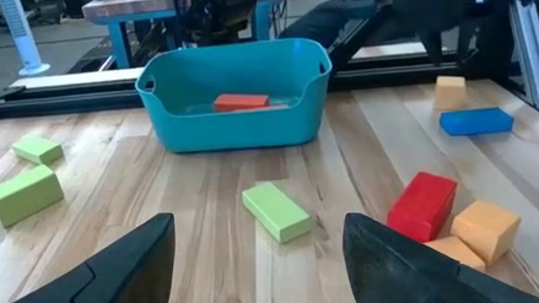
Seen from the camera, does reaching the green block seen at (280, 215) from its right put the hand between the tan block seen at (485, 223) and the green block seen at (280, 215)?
Yes.
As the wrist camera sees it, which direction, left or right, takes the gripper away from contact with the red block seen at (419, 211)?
Left.
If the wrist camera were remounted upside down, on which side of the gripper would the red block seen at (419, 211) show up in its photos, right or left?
Left.
